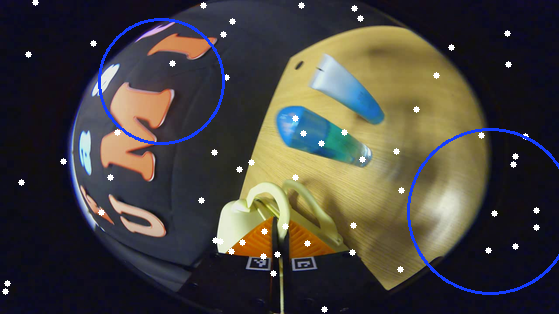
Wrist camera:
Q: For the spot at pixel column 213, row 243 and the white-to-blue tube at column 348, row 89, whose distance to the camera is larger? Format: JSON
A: {"result": "spot at pixel column 213, row 243"}
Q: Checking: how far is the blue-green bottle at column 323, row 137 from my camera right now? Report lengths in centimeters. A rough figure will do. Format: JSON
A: {"result_cm": 13}
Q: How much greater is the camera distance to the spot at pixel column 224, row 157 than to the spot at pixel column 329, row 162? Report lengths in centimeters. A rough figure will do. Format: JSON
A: {"result_cm": 30}
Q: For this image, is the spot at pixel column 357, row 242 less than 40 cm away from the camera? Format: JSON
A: {"result": true}
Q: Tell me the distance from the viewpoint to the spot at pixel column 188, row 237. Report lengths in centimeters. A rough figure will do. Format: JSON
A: {"result_cm": 55}
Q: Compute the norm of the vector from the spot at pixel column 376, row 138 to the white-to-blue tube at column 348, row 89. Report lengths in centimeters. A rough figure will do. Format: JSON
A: {"result_cm": 11}
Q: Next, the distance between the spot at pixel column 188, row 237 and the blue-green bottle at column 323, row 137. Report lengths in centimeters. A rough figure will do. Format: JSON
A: {"result_cm": 88}
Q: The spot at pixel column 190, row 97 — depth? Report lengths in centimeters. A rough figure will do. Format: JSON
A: {"result_cm": 39}
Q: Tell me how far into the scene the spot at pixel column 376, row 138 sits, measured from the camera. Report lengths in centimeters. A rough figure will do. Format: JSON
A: {"result_cm": 19}
